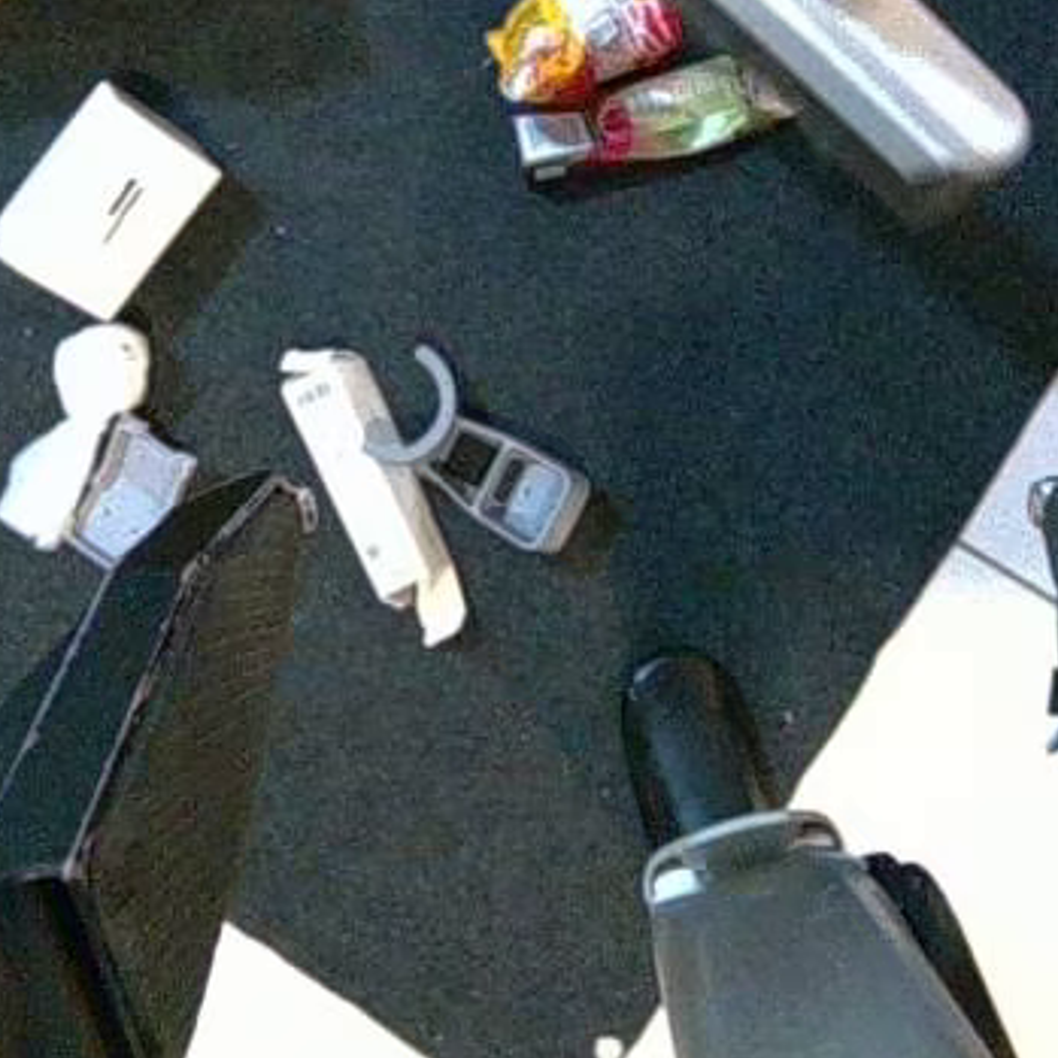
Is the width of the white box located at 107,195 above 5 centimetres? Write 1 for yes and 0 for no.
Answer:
1
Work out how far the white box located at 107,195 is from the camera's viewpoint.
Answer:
Approximately 62.7 centimetres.
